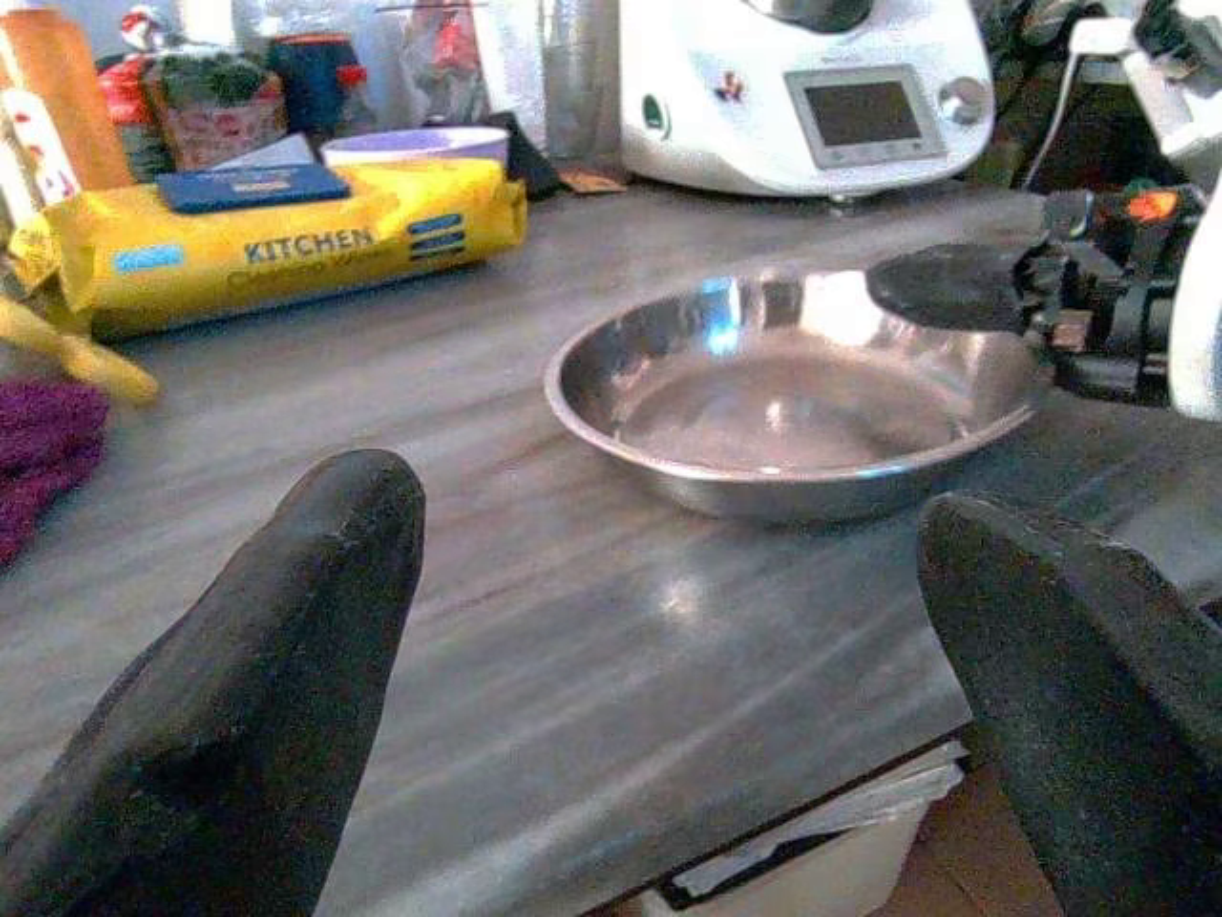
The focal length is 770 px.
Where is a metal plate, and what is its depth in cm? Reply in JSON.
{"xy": [760, 400], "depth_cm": 28.2}
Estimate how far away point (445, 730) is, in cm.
16.0
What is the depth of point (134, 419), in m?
0.302
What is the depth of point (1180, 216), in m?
0.210
